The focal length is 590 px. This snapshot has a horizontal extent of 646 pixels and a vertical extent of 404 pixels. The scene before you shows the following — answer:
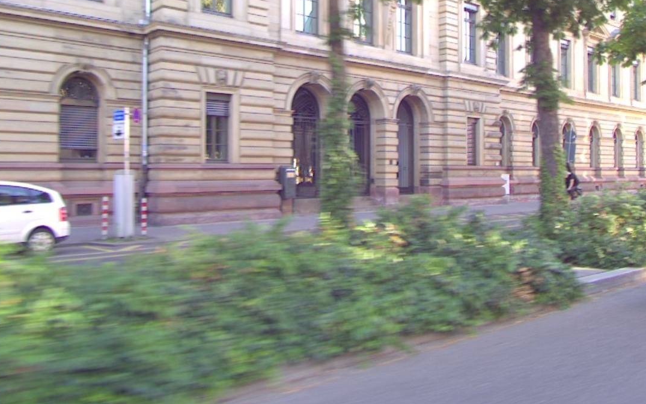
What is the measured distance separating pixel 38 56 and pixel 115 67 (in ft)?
7.16

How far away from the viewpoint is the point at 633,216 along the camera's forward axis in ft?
33.5

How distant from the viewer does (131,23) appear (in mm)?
17036

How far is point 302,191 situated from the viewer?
24.4 meters

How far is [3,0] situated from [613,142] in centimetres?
3856

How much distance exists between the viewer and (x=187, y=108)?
57.9 feet

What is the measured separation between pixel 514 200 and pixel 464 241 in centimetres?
2316

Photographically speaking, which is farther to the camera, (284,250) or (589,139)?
(589,139)

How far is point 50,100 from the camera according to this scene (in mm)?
15870

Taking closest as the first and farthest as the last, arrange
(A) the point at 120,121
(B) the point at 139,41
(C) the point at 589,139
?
(A) the point at 120,121 → (B) the point at 139,41 → (C) the point at 589,139

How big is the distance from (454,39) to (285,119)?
10.6 meters

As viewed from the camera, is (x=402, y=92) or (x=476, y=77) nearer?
(x=402, y=92)

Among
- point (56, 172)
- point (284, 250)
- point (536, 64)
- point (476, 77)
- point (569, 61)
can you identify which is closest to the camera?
point (284, 250)

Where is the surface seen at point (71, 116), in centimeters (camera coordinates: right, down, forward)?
(-733, -238, 1676)

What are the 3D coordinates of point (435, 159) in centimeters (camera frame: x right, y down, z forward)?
(496, -186, 2649)

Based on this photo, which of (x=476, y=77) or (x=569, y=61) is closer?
(x=476, y=77)

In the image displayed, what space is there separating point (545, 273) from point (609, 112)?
37.5 m

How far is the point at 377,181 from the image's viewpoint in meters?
24.4

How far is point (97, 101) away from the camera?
1713 cm

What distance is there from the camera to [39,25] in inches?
614

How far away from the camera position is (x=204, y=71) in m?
18.1

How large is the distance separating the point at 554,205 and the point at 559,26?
332 cm

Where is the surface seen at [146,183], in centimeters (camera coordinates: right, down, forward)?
(-526, -54, 1739)
